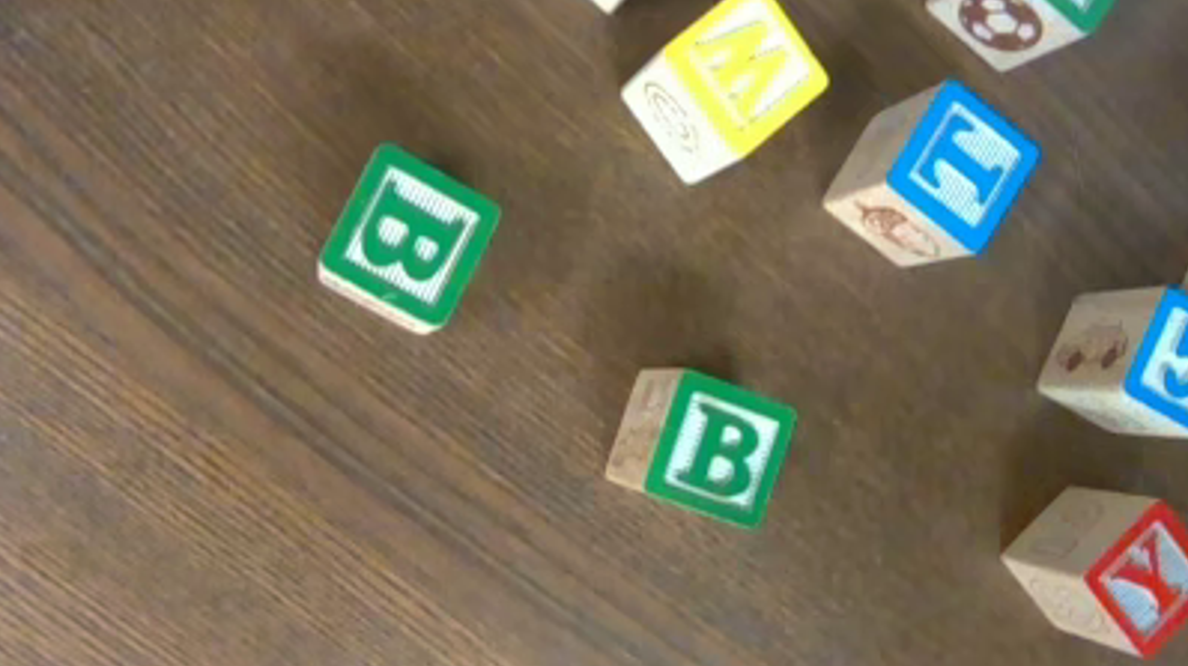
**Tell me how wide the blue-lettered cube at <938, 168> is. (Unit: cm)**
4.0 centimetres.

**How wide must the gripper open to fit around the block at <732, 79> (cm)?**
3.9 centimetres.

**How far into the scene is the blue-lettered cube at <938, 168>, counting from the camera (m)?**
0.225 metres.

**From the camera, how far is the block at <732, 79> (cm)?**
21.6 centimetres.

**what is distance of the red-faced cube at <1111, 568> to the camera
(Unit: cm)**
24.1 centimetres.

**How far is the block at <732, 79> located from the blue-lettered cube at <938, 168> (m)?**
0.054 metres.

